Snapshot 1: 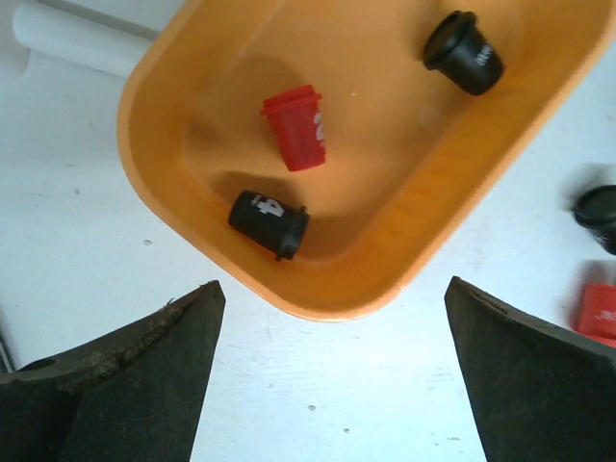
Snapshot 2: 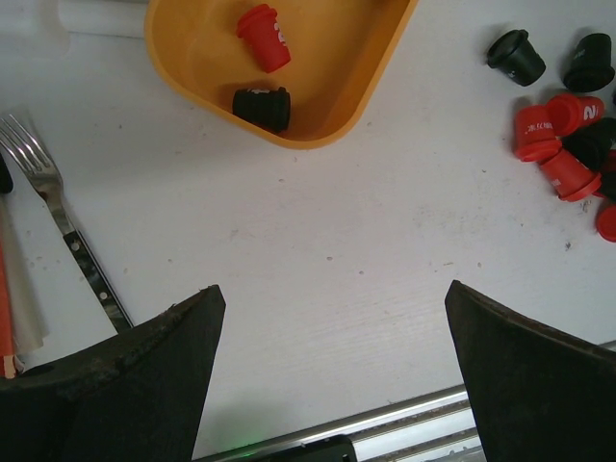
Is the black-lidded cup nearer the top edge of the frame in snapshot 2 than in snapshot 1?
Yes.
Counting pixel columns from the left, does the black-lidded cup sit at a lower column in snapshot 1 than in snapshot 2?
Yes.
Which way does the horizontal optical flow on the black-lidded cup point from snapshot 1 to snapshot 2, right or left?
Right.
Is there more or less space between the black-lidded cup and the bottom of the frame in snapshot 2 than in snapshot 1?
More.
